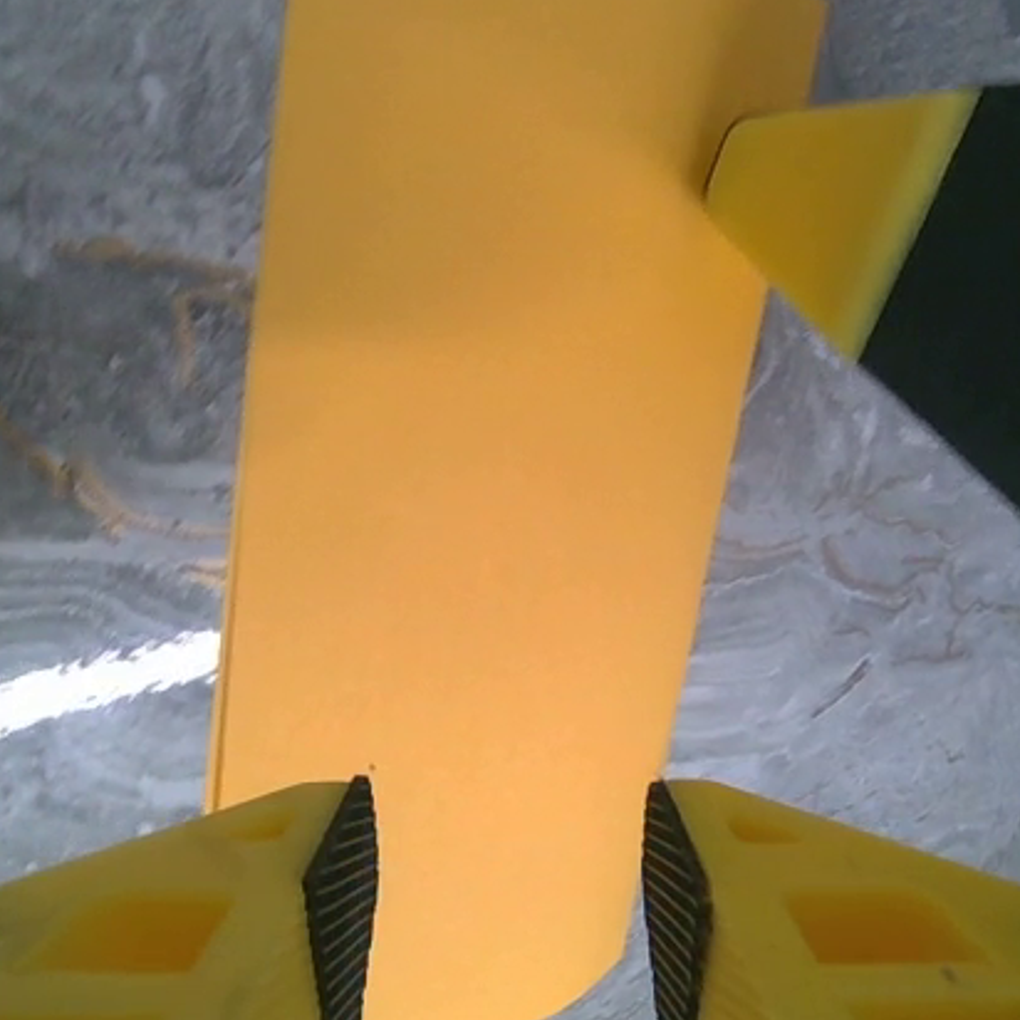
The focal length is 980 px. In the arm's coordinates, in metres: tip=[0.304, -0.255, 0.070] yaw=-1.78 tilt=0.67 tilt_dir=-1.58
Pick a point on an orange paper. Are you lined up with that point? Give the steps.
Orange paper: at (508, 328)
Going straight down, the gripper lands at: (259, 615)
Error right in the picture ≈ 0.041 m
Error up in the picture ≈ 0.036 m
Picture right, in the arm's axes = (cos(yaw), sin(yaw)) = (cos(-1.78), sin(-1.78)) = (-0.208, -0.978)
Picture up, in the arm's axes = (-sin(yaw), cos(yaw)) = (0.978, -0.208)
Move = error right · picture right + error up · picture up = 0.041 · (-0.208, -0.978) + 0.036 · (0.978, -0.208) = (0.027, -0.048) m
Target = tip + move = (0.304, -0.255) + (0.027, -0.048) = (0.331, -0.303) m
Distance to move = √(0.027² + (-0.048)²) = 0.055 m
Lined up (within 0.02 m)? 0.055 ≥ 0.02, so no
